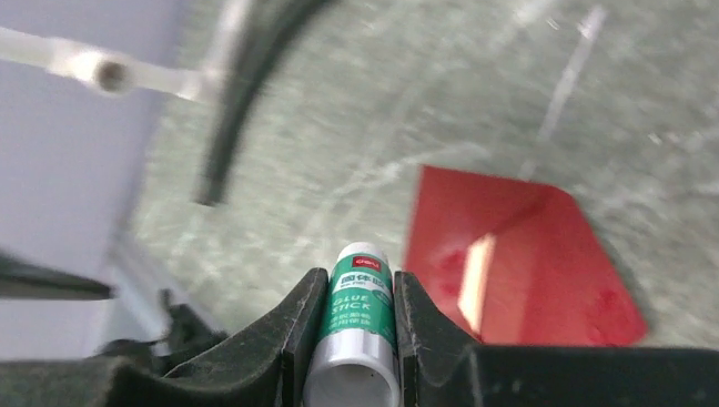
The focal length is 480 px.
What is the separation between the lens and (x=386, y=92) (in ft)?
1.44

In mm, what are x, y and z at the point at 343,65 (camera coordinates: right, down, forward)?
(-15, -133, 473)

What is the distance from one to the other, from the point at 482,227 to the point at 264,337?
305 millimetres

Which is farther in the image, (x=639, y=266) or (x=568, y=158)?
(x=568, y=158)

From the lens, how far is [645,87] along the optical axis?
30.9 cm

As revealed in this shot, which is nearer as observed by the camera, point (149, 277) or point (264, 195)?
point (264, 195)

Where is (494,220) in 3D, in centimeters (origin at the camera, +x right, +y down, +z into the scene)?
(10.5, 1.3, 36.9)

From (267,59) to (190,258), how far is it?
10.73 inches

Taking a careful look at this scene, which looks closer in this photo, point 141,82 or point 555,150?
point 555,150

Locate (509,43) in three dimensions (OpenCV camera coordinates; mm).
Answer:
(116, -123, 369)

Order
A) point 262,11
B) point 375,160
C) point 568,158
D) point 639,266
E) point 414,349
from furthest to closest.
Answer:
point 262,11 → point 375,160 → point 568,158 → point 639,266 → point 414,349

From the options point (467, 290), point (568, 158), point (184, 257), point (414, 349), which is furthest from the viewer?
point (184, 257)

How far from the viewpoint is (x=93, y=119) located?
0.64 m

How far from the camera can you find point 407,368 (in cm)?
8.5

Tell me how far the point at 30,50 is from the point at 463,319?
1.407ft

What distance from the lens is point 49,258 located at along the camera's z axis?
68.3 cm

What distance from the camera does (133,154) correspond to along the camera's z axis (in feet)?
2.29

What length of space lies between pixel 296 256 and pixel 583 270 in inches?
11.18

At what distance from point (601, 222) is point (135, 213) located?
624 millimetres

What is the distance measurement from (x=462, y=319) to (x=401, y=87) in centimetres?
20.8

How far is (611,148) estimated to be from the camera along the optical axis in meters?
0.32

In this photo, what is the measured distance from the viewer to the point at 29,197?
2.055ft

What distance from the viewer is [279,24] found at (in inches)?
19.42
